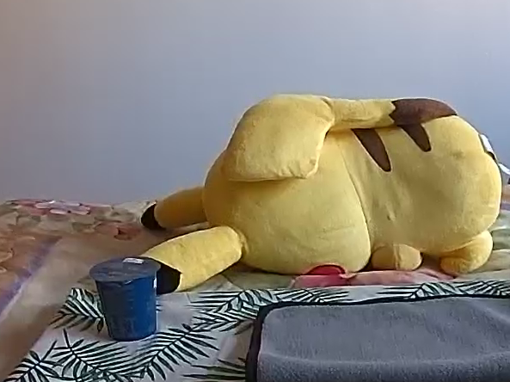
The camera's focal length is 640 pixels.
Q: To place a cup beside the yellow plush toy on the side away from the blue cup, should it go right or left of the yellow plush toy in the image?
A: right
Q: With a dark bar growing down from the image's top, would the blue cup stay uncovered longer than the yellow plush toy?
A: yes
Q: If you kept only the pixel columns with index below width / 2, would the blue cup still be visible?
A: yes
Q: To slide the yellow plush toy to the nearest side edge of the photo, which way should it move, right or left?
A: right
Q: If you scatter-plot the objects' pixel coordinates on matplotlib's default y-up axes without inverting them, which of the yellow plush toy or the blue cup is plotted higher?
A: the blue cup
